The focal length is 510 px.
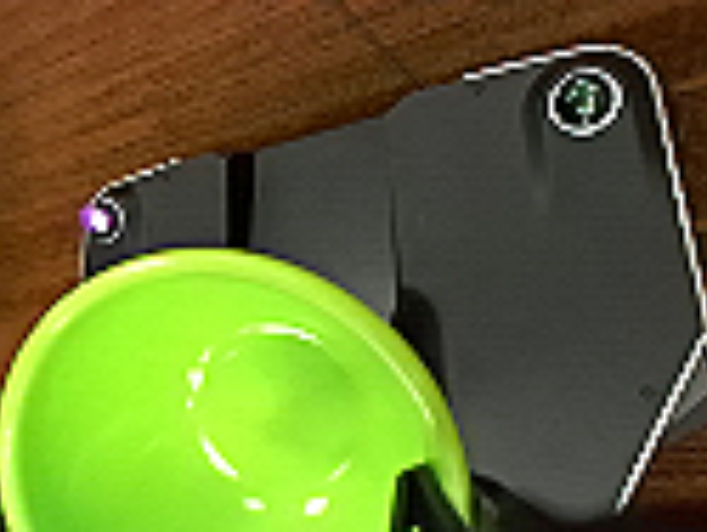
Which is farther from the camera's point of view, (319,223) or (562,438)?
(319,223)

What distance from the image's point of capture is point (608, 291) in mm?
382

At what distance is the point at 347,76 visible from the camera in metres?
0.685

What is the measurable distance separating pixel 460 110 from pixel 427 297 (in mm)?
170

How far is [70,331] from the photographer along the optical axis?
142mm

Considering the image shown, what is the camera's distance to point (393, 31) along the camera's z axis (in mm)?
681

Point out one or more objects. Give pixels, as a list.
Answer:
- lime-green round bowl (229, 404)

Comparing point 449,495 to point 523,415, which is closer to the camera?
point 449,495

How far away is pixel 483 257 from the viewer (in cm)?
42.6

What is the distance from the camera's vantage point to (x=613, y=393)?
14.50 inches

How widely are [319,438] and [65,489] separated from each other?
0.073 m

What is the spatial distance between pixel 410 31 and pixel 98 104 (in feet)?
2.044

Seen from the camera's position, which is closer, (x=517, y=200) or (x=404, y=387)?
(x=404, y=387)

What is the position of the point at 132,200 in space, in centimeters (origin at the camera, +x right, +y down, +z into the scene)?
(-27.2, -8.1, 64.4)

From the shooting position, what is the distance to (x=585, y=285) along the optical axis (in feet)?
1.280

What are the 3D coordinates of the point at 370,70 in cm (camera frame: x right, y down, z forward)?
(2.3, -25.6, 67.0)

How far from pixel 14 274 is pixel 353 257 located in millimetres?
919

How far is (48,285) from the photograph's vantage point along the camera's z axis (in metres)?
1.054
